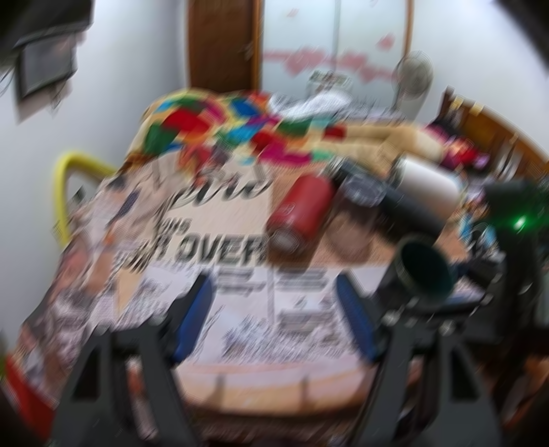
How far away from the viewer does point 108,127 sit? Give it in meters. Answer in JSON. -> {"result_m": 1.039}
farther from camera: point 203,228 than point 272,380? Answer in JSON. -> {"result": true}
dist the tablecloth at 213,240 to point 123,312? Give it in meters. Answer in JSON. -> {"result_m": 0.180}
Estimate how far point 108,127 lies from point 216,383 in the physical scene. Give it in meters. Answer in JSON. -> {"result_m": 1.657}
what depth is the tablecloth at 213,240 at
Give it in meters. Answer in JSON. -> {"result_m": 0.285}
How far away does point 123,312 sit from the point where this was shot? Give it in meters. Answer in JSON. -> {"result_m": 0.228}
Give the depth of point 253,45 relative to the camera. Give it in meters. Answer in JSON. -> {"result_m": 1.489}
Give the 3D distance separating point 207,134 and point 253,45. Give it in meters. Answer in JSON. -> {"result_m": 1.642}
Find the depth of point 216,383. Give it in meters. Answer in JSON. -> {"result_m": 0.158}
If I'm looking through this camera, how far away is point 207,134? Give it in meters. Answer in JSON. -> {"result_m": 0.628}
